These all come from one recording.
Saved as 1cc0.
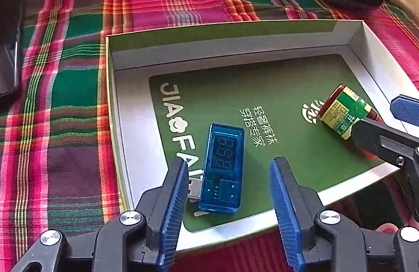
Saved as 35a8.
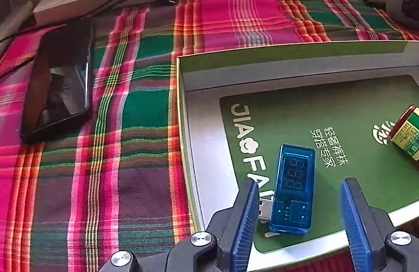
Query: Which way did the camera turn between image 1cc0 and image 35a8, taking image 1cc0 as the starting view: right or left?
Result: left
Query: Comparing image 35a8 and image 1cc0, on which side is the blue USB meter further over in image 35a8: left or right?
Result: right
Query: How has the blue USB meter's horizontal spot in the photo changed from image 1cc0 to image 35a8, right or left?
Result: right
